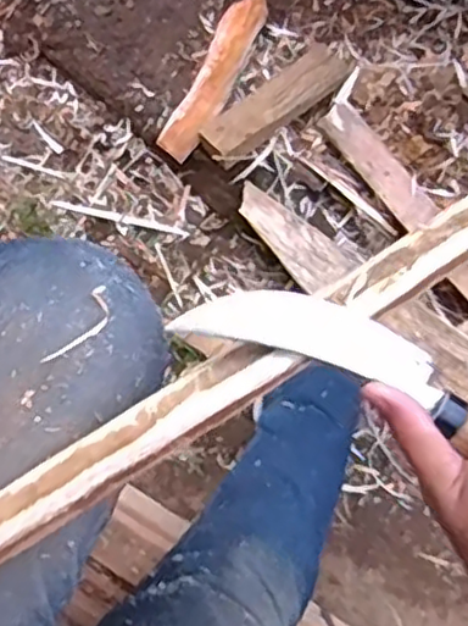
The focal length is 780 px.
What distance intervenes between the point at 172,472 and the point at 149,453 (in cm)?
69.9

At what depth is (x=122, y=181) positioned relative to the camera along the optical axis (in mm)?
1110

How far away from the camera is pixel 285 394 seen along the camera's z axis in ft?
3.331

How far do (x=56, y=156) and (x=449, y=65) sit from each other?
570 mm

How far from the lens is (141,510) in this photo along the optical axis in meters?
0.895

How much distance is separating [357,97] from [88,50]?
38.2 centimetres

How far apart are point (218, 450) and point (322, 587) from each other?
210 millimetres

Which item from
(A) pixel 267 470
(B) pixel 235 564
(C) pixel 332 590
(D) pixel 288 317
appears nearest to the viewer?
(D) pixel 288 317

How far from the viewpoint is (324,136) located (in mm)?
1058

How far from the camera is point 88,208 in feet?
3.674

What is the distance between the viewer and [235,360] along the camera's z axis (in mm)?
344

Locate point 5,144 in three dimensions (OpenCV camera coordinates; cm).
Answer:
(-33.2, -24.4, 110.5)

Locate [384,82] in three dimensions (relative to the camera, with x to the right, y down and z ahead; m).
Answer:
(0.210, -0.321, 1.073)

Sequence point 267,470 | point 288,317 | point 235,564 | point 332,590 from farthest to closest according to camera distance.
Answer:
1. point 332,590
2. point 267,470
3. point 235,564
4. point 288,317

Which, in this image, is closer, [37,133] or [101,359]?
[101,359]

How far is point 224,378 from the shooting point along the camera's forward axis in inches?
13.35

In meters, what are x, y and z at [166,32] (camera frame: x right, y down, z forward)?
(-0.094, -0.392, 1.059)

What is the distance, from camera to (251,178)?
1050mm

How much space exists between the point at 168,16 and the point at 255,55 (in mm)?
134

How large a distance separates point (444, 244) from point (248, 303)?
86 mm

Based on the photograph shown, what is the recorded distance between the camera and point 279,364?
0.336 metres

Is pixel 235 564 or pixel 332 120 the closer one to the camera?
pixel 235 564
